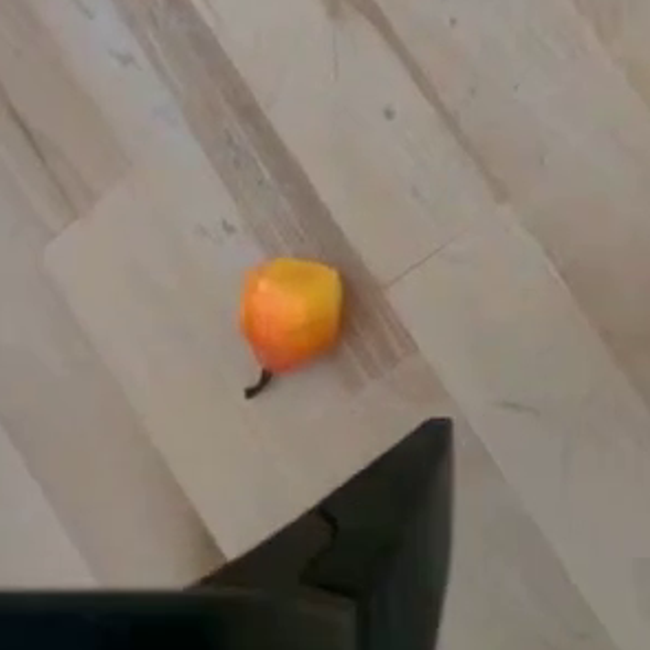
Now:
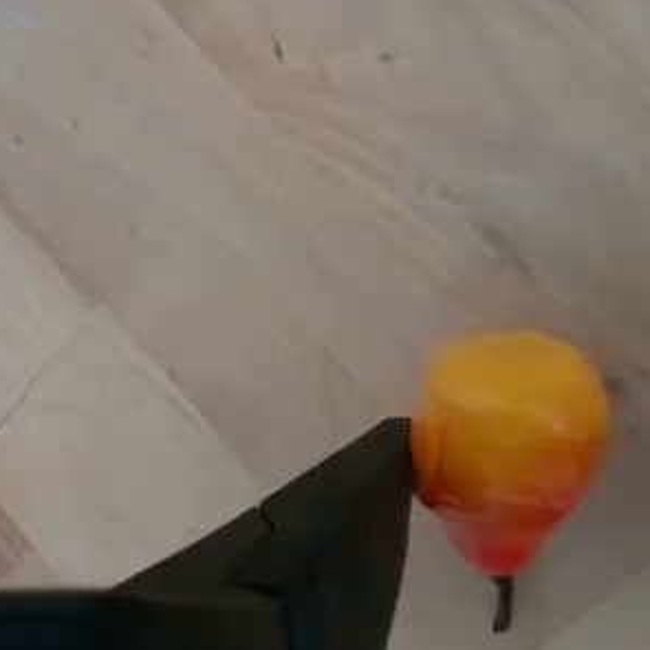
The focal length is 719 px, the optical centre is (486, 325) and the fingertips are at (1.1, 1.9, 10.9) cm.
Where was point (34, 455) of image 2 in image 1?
[436, 289]
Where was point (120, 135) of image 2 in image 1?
[546, 101]
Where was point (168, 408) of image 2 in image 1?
[540, 272]
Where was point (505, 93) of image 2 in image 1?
out of view
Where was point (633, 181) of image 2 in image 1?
out of view
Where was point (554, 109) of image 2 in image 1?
out of view
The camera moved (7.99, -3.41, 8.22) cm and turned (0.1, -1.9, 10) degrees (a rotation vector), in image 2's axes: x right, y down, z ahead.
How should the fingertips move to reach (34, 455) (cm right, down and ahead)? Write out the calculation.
Same point in image 1: (436, 289)
Lens distortion: small
With the camera's turn undone = (436, 289) rotated by (-0.1, 1.9, -10) degrees = (454, 297)
Disparity in x = 454 - 34 = 420 px
Pixels from centre = 454 - 486 = -32 px
Depth = (focal length * move right - pixels from centre * move ahead) / disparity = (719 * 7.99 - (-32) * 8.22) / 420 = (5744.81 - (-263.04)) / 420 = 6007.85 / 420 = 14.3 cm
Right of the camera = (x - centre x) * depth / focal length = (34 - 486) * 14.3 / 719 = -9.0 cm
Down from the camera = (y - centre y) * depth / focal length = (455 - 325) * 14.3 / 719 = 2.6 cm
Offset = (right, down, depth) - fingertips = (-9.0, 2.6, 14.3) - (1.1, 1.9, 10.9) = (-10.1, 0.7, 3.4) cm
Between the fingers? no
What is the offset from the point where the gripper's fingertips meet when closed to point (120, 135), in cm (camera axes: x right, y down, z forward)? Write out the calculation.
Same point in image 1: (546, 101)
Lens distortion: small
With the camera's turn undone = (546, 101) rotated by (-0.1, 1.9, -10) degrees = (530, 93)
Disparity in x = 530 - 120 = 410 px
Pixels from centre = 530 - 486 = 44 px
Depth = (focal length * move right - pixels from centre * move ahead) / disparity = (719 * 7.99 - 44 * 8.22) / 410 = (5744.81 - 361.68) / 410 = 5383.13 / 410 = 13.1 cm
Right of the camera = (x - centre x) * depth / focal length = (120 - 486) * 13.1 / 719 = -6.7 cm
Down from the camera = (y - centre y) * depth / focal length = (135 - 325) * 13.1 / 719 = -3.5 cm
Offset = (right, down, depth) - fingertips = (-6.7, -3.5, 13.1) - (1.1, 1.9, 10.9) = (-7.8, -5.4, 2.2) cm
Between the fingers? no
